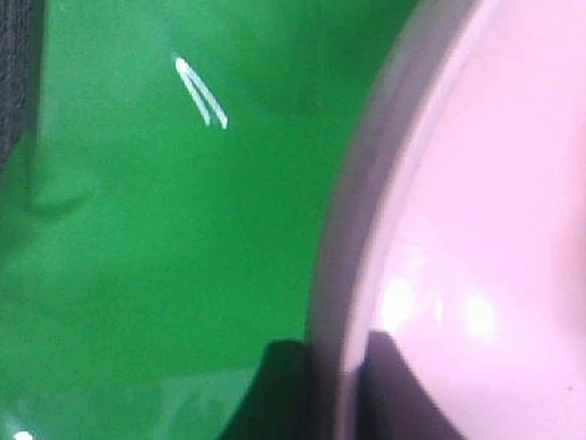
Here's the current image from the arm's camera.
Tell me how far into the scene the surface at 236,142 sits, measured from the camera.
Around 21.0 cm
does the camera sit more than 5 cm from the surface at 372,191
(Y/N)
Y
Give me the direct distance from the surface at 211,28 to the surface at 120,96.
Around 3.0 cm
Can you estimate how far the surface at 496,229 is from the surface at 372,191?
Around 5.0 cm
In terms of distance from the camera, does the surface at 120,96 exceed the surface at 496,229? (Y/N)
Y
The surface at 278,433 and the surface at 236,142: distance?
Around 13.3 cm
